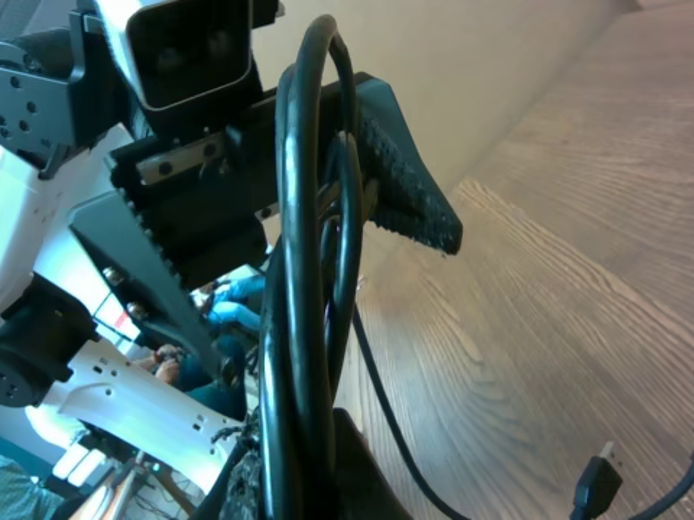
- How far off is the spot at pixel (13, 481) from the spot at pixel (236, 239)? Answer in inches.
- Just about 95.5 inches.
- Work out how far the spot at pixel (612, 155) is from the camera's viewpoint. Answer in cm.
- Around 61.3 centimetres.
